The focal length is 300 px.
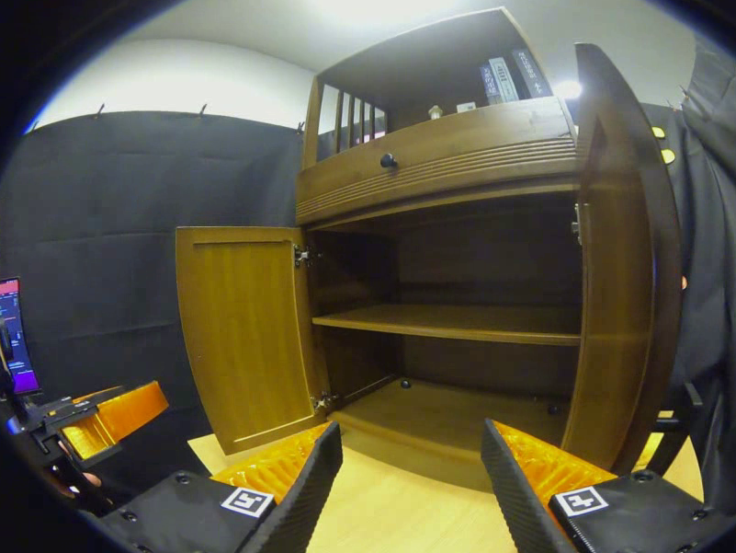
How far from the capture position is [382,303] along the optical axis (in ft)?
2.70

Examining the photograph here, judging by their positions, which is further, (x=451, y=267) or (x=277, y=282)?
(x=451, y=267)

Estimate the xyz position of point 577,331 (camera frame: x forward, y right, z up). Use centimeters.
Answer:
(31.4, 27.4, -7.8)

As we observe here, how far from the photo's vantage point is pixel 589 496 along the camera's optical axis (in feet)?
0.14

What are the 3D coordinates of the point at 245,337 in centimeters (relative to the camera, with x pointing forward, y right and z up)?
(56.4, -25.5, -13.3)

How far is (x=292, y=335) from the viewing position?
632 mm

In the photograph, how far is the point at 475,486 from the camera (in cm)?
40.6

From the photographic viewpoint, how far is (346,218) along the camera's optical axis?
548mm

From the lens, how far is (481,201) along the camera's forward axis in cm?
39.1

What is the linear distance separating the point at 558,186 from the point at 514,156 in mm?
74

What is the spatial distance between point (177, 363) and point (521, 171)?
140.3 centimetres

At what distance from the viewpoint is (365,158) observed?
51.2 centimetres

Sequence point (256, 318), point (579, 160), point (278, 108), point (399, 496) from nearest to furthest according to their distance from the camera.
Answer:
1. point (579, 160)
2. point (399, 496)
3. point (256, 318)
4. point (278, 108)

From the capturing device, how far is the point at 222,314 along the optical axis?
21.08 inches

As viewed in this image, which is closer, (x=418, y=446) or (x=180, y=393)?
(x=418, y=446)

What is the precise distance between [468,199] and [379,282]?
1.550 ft

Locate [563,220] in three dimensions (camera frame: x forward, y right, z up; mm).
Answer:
(561, 437, 158)

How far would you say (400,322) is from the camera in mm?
522

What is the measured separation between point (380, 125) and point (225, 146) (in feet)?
2.86

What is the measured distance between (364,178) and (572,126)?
357 mm

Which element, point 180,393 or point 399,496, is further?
point 180,393

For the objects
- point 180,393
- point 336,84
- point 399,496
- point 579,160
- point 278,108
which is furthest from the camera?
point 278,108

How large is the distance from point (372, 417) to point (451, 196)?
1.861 feet
